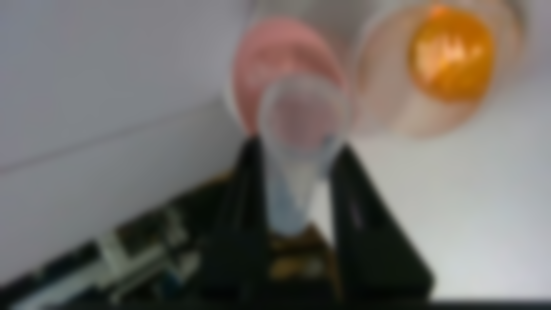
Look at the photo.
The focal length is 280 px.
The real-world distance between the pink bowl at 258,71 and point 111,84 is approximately 16.6 centimetres.
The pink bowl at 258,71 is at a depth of 32.0 centimetres.
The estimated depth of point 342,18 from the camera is 27.7 centimetres.
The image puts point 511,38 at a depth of 19.5 centimetres.
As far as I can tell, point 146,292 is 220.8 centimetres from the camera.
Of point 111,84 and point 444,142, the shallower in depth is point 444,142.
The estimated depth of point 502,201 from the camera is 23.7 centimetres.
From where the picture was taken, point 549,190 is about 21.3 centimetres away.
